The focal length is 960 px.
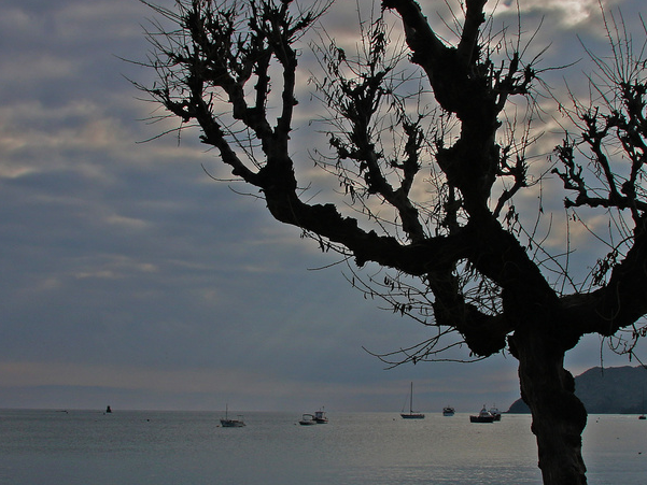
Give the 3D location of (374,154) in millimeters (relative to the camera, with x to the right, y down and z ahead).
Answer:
(456, -789, 8615)

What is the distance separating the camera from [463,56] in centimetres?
687

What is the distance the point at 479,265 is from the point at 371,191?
1.69 m

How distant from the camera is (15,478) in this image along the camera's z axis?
65.7 m

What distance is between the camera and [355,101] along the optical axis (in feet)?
28.2

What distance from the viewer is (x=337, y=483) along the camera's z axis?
63.1 meters

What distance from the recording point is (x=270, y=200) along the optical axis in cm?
791

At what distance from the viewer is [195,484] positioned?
198ft

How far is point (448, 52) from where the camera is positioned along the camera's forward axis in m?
7.02

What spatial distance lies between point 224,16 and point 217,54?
0.41m

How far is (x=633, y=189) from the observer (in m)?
7.36

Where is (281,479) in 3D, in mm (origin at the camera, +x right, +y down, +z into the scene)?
(-2858, 16298, 66263)

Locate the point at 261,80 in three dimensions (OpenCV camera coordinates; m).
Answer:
(-0.53, -1.40, 8.33)

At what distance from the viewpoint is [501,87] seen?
7.82 meters
